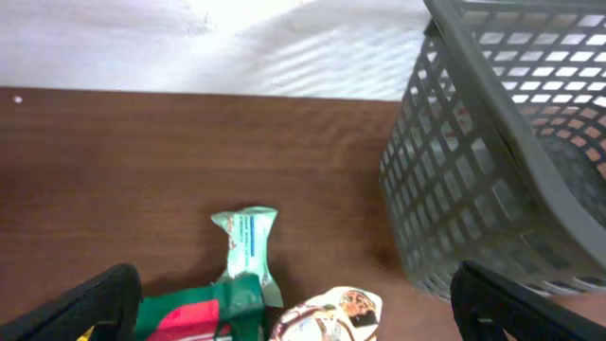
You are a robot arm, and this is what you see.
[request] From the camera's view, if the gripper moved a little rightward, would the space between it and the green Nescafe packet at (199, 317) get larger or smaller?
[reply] larger
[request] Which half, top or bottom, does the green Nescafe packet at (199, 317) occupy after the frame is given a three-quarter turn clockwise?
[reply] bottom
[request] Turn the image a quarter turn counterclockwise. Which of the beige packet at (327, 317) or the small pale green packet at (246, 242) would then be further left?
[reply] the small pale green packet
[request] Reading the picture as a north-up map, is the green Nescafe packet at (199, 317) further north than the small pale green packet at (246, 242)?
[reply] no
